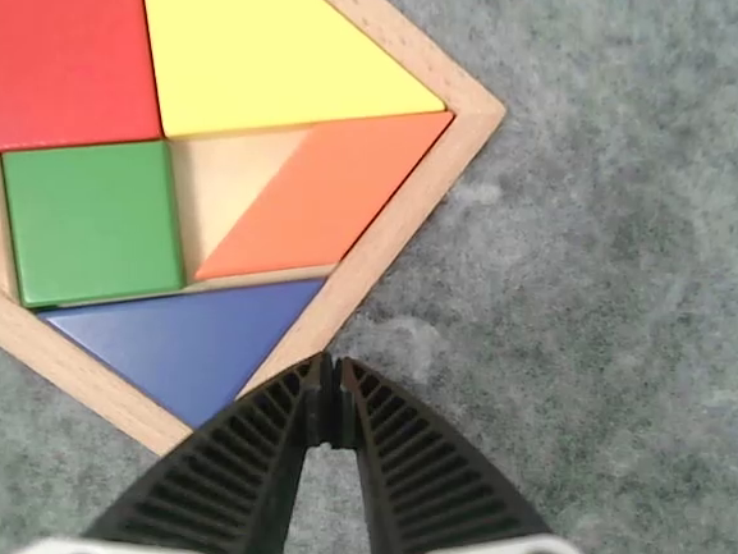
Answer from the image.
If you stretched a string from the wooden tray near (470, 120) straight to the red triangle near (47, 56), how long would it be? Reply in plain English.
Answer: Straight-line distance, the wooden tray near (470, 120) to the red triangle near (47, 56): 4.1 inches.
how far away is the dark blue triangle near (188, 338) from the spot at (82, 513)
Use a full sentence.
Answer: Going straight from the spot at (82, 513) to the dark blue triangle near (188, 338) covers 2.1 inches.
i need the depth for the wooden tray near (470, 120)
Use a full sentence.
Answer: In camera coordinates, the wooden tray near (470, 120) has a depth of 6.0 inches.
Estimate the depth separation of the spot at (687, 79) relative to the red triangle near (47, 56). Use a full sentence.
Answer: Along the viewing axis, the spot at (687, 79) lies beyond the red triangle near (47, 56) by 1.2 inches.
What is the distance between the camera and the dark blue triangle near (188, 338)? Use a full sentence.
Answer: Measured from the camera, the dark blue triangle near (188, 338) is 5.6 inches away.
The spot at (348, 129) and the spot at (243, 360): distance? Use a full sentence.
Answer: From the spot at (348, 129) to the spot at (243, 360) it is 2.5 inches.
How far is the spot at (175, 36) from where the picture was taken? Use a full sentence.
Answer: The camera is separated from the spot at (175, 36) by 5.6 inches.
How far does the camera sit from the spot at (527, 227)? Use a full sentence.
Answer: Relative to the camera, the spot at (527, 227) sits at a depth of 6.4 inches.
